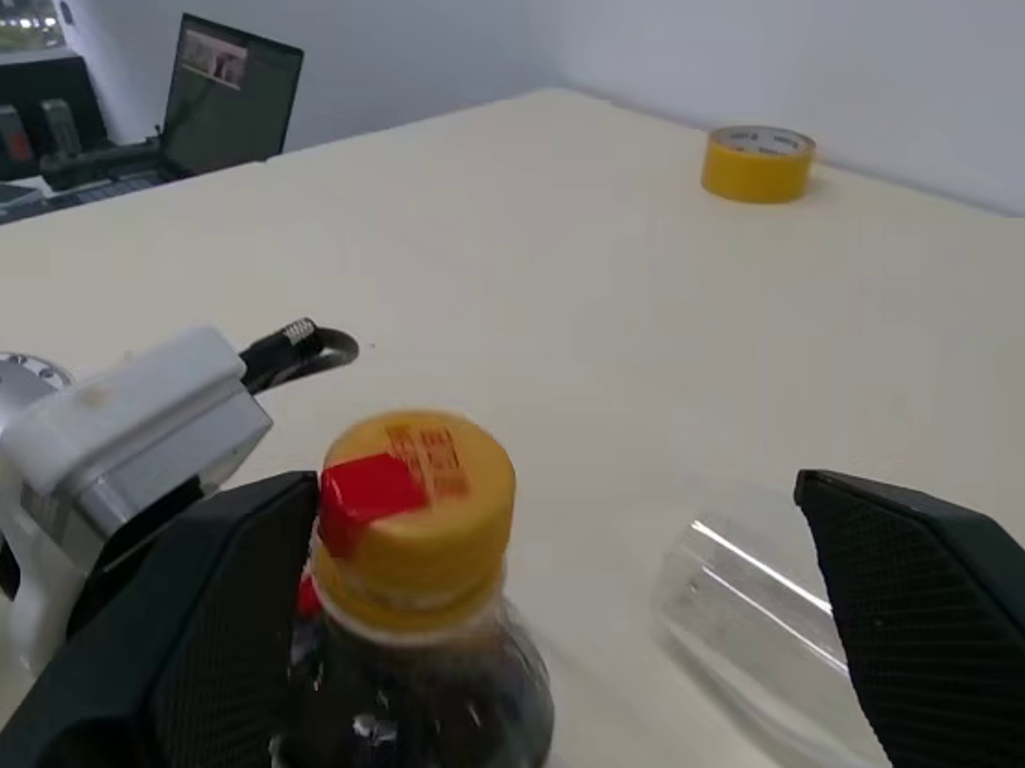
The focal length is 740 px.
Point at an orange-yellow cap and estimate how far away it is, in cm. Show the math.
Position in the image: (416, 484)
Opposite edges: (404, 631), (425, 412)
Apparent size = √((425 − 404)² + (631 − 412)²) = 220 px
Actual size ≈ 3.4 cm
Depth = focal length × actual size ÷ apparent size = 740 × 3.4 ÷ 220 = 11.4 cm
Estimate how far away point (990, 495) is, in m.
0.319
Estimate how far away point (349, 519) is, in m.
0.101
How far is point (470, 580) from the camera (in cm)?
10.7
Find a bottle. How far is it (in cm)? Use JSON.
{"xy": [412, 743], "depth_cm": 12.1}
